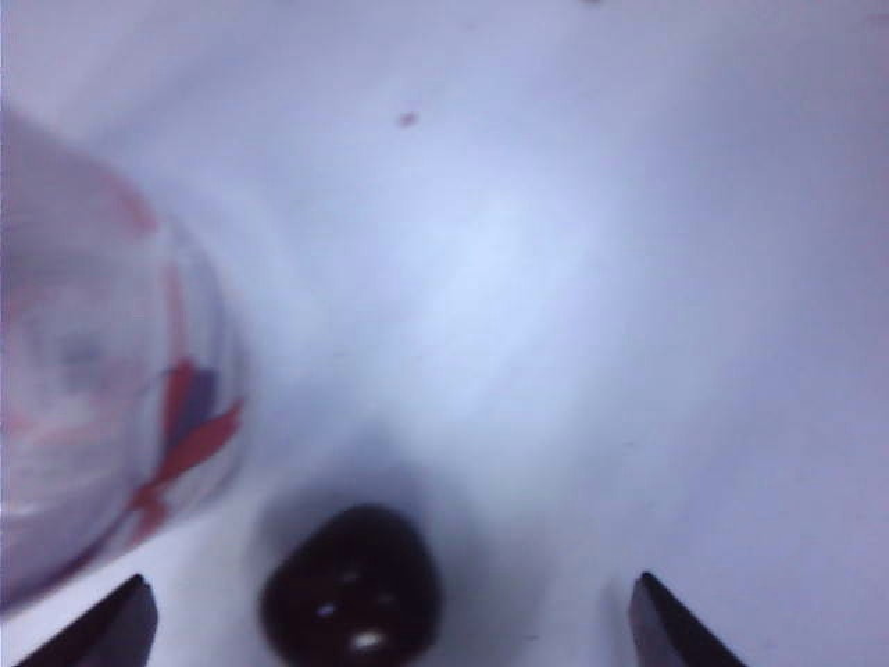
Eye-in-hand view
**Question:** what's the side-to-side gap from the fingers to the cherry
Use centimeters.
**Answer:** left 0.7 cm

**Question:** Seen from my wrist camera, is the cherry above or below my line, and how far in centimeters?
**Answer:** down 0.5 cm

